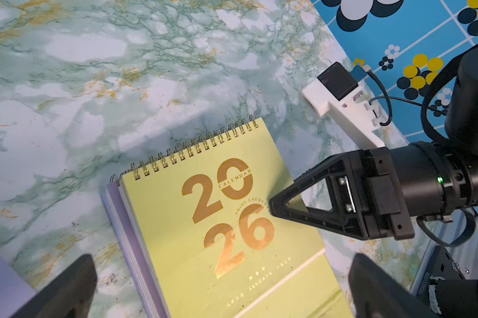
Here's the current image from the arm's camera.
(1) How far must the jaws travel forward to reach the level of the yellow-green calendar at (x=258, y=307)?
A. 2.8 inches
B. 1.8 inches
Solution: A
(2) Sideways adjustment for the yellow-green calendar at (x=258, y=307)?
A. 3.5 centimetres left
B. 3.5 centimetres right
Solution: B
